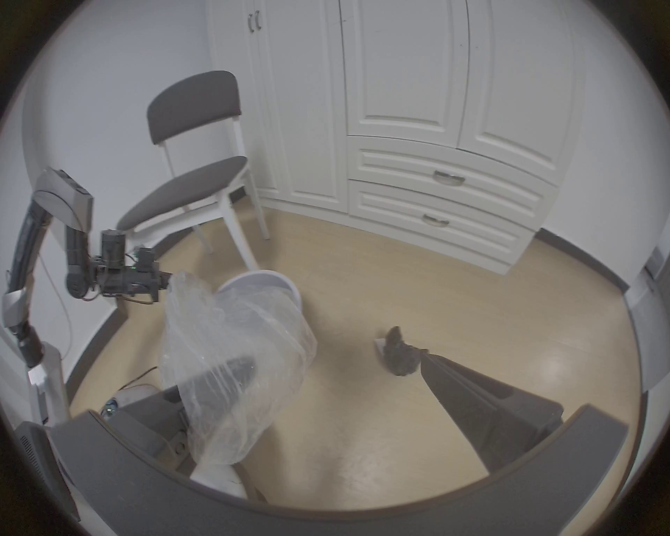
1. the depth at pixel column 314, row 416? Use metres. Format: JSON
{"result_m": 0.383}
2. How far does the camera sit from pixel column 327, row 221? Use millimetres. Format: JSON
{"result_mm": 986}
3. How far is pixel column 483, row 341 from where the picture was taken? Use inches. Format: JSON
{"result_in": 18.6}
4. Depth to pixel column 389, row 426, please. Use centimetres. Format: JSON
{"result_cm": 35.5}
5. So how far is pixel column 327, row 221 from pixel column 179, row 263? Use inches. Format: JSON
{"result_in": 34.9}
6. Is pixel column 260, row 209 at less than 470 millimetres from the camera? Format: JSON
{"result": false}
